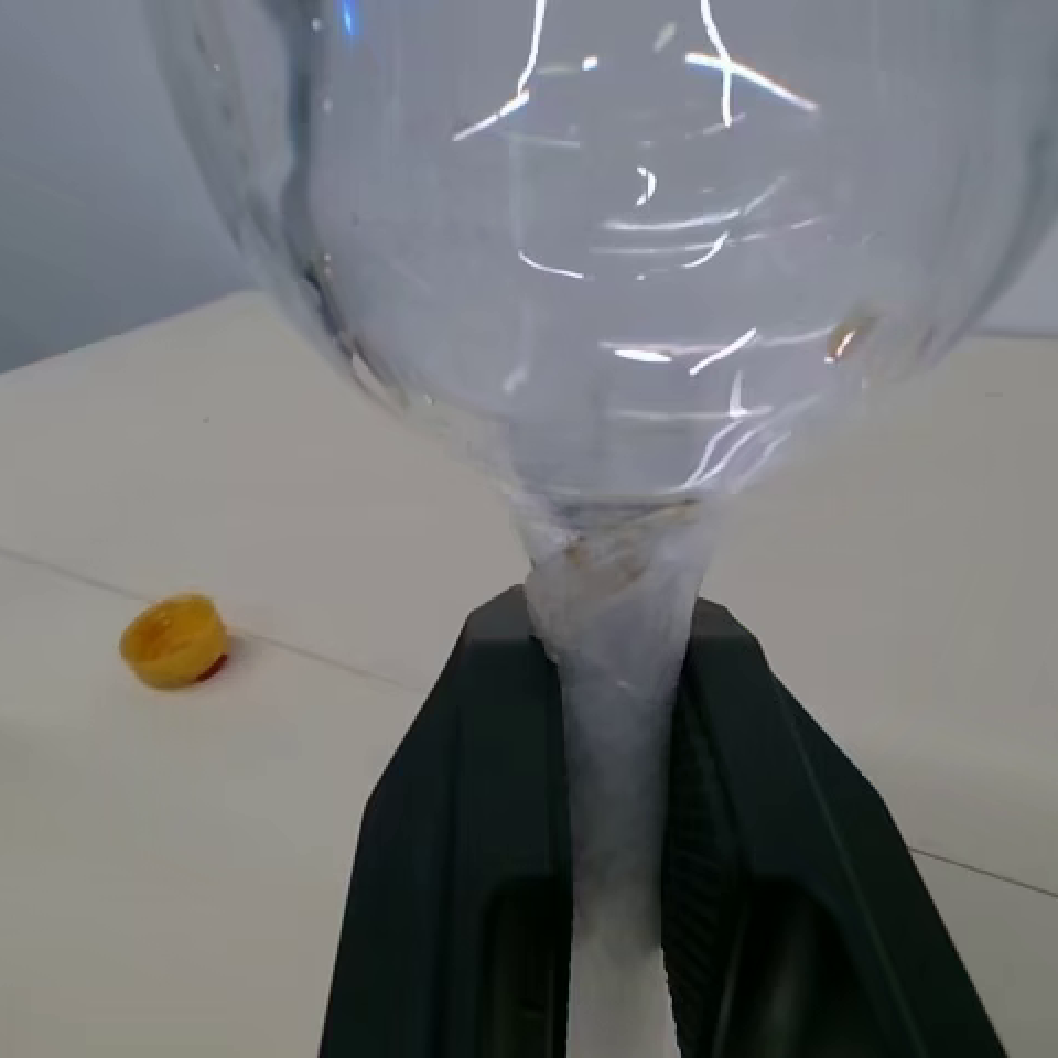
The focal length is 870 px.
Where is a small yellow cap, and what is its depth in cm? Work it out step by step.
Location: (173, 649)
Opposite edges: (130, 667), (221, 621)
Span in the image = √((221 - 130)² + (667 - 621)²) = 102 px
Real span ≈ 3.1 cm
Depth = focal length · real span / span in the image = 870 · 3.1 / 102 = 26.4 cm
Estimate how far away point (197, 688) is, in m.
0.291
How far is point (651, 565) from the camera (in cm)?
7.1
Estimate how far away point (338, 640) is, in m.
0.307
